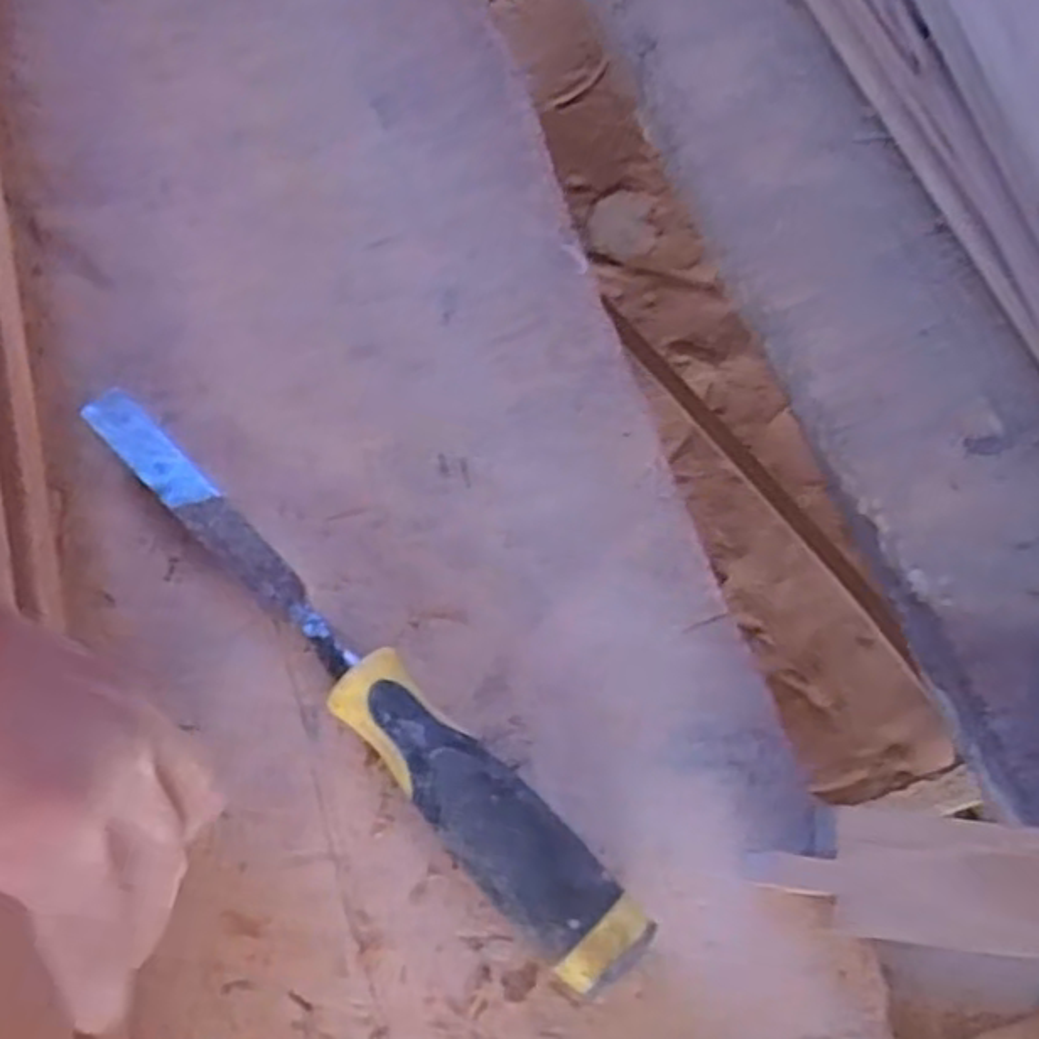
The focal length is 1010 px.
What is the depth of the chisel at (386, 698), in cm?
33.7
